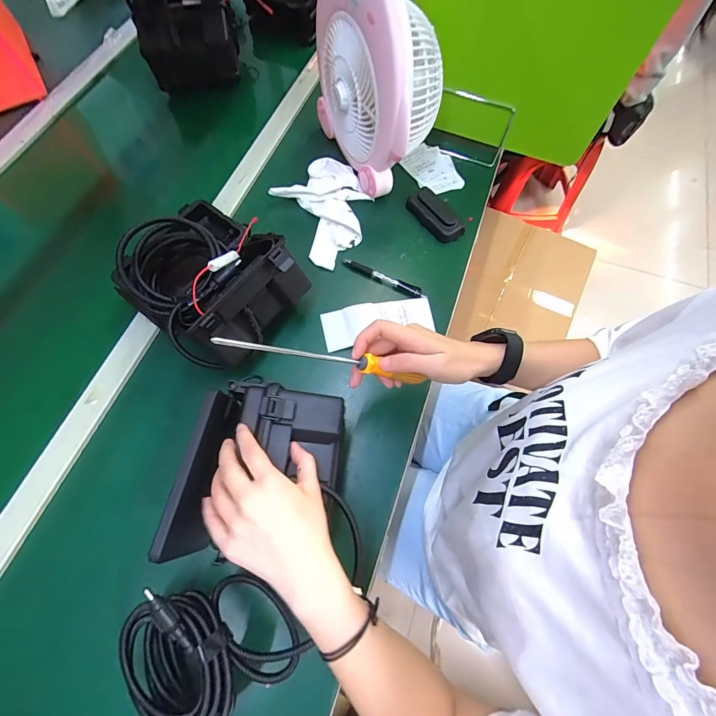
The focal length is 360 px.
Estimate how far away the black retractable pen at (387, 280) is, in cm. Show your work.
Edges: (342, 263), (423, 296)
Real span across the view ≈ 13.6 cm
Span in pixels = √((423 − 342)² + (296 − 263)²) = 87 px
Depth = focal length × real span ÷ span in pixels = 360 × 13.6 ÷ 87 = 56.3 cm
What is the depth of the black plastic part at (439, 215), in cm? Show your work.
Edges: (414, 194), (457, 239)
Real span across the view ≈ 10.4 cm
Span in pixels = √((457 − 414)² + (239 − 194)²) = 62 px
Depth = focal length × real span ÷ span in pixels = 360 × 10.4 ÷ 62 = 60.4 cm
